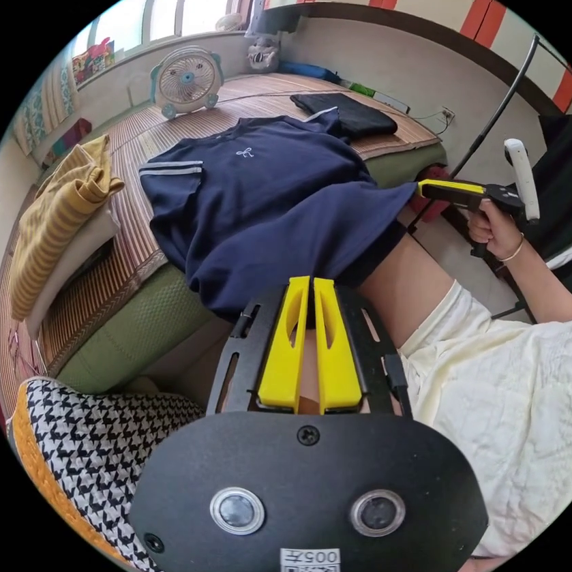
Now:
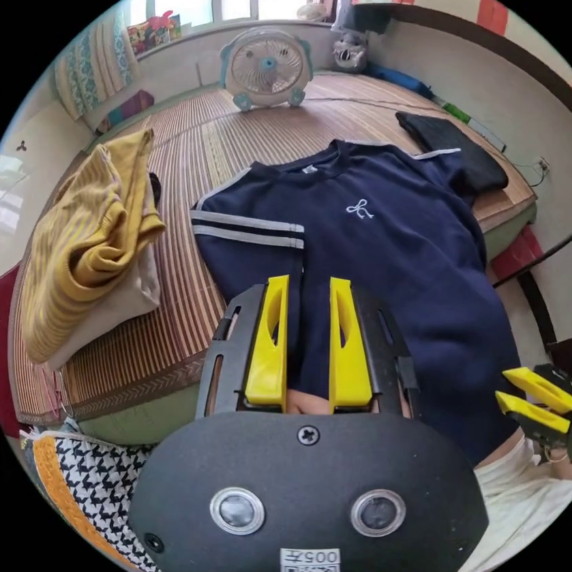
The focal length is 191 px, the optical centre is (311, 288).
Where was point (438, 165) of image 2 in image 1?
[320, 122]
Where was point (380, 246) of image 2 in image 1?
[269, 173]
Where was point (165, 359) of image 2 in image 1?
[122, 277]
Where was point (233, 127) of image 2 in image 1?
[163, 131]
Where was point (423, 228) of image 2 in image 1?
[304, 160]
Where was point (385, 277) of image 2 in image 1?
[272, 187]
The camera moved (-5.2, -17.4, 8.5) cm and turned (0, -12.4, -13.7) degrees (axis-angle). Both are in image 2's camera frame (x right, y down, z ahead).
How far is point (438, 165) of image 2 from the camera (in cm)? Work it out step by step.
Match in image 1: (320, 122)
Lens distortion: too large to triangulate
Depth by eye ≈ 31.8 cm
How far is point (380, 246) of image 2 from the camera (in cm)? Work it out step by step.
Match in image 1: (269, 173)
Lens distortion: too large to triangulate
Depth by eye ≈ 25.8 cm
